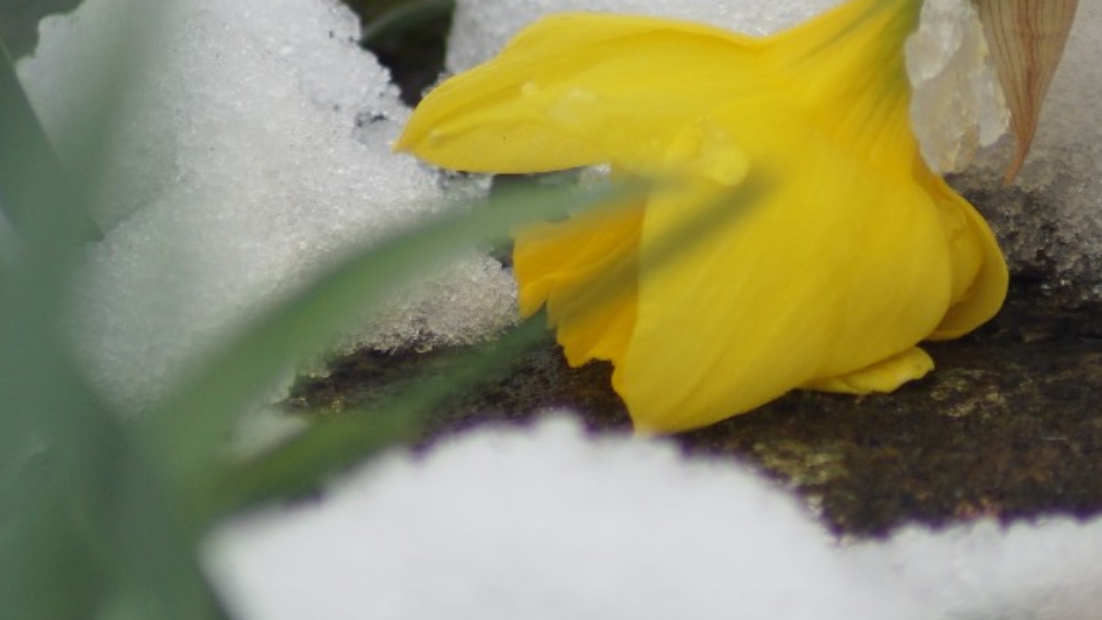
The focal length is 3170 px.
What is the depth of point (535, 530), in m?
0.264
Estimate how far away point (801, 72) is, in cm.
31.7
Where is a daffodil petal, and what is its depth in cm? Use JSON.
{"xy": [581, 94], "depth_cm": 30.8}
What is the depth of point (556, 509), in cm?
26.7
